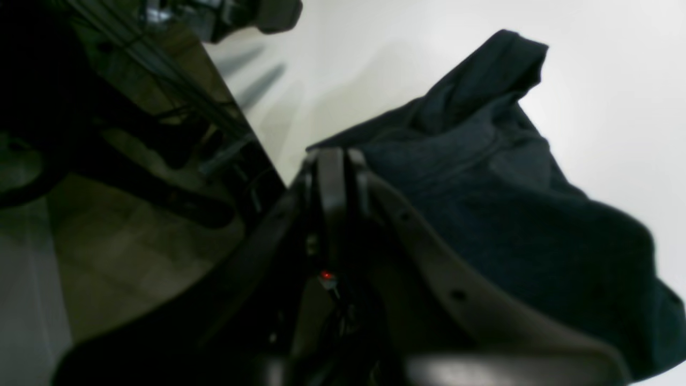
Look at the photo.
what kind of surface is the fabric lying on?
a plain white tabletop

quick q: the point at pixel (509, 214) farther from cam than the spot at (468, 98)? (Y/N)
N

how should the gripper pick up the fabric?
pinch a raised fold or edge

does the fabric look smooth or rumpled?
rumpled, with soft folds

